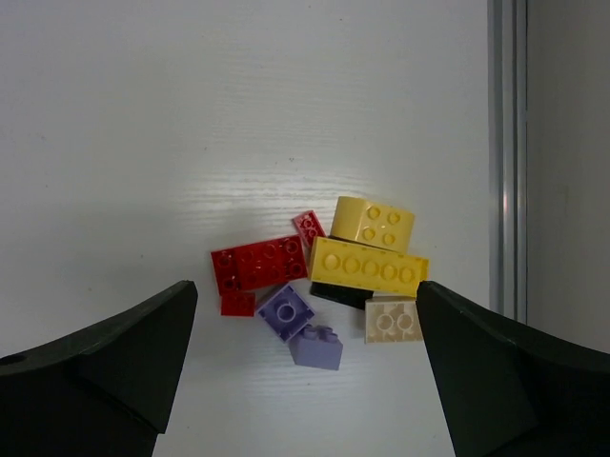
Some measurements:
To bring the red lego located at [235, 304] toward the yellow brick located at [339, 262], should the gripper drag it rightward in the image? yes
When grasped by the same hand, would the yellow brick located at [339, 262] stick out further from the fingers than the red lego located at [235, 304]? yes
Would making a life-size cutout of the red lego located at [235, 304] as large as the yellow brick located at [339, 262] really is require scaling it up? yes
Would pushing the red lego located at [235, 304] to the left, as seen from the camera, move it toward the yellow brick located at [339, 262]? no
